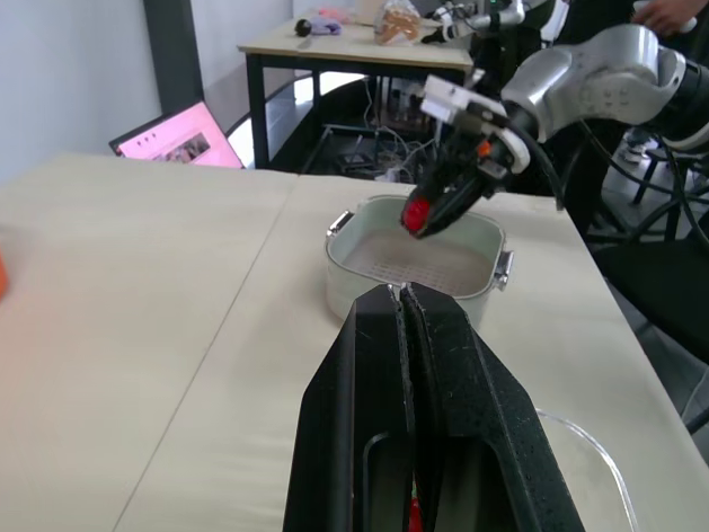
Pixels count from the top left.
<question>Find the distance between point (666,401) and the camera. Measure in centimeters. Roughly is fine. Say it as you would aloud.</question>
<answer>Thirty-six centimetres</answer>
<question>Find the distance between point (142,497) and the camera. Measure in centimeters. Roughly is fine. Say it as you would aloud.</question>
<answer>Twenty-eight centimetres</answer>
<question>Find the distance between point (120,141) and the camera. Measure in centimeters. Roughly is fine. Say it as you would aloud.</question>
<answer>Eighty-five centimetres</answer>
